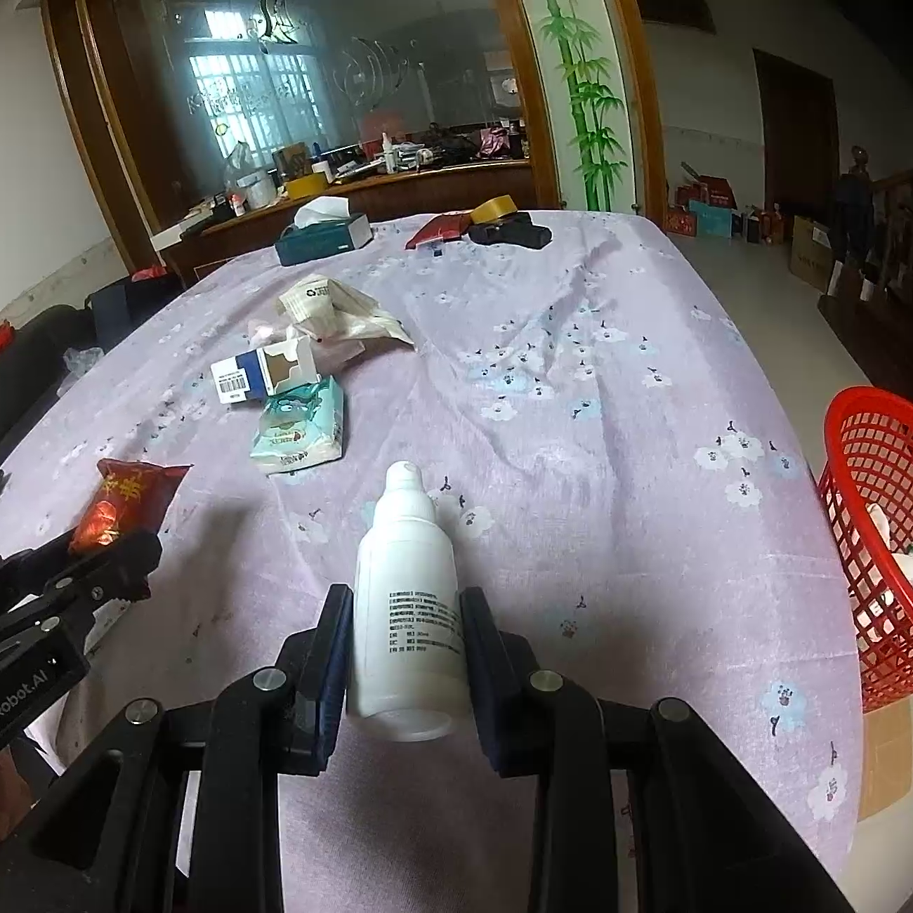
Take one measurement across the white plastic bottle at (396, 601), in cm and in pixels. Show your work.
Actual span ≈ 2.7 cm
Edges: (355, 601), (458, 601)
Span in pixels = 458 − 355 = 103 px
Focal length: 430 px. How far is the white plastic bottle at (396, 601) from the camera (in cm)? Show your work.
Distance from the camera = focal length × actual span / span in pixels = 430 × 2.7 / 103 = 11.3 cm
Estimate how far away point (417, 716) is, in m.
0.090
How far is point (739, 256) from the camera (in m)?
2.198
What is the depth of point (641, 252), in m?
0.417
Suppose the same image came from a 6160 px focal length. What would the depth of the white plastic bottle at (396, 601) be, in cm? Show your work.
Distance from the camera = focal length × actual span / span in pixels = 6160 × 2.7 / 103 = 161.5 cm
